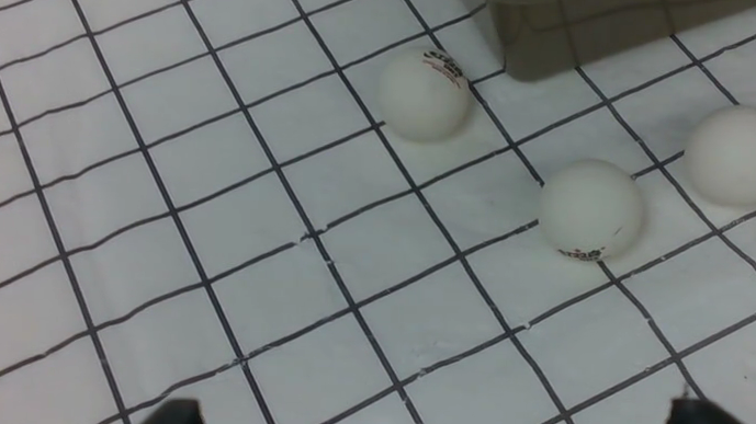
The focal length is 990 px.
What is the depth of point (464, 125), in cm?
44.1
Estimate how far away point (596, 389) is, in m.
0.368
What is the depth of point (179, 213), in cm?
42.3
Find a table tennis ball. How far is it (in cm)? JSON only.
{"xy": [590, 196], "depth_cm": 37.7}
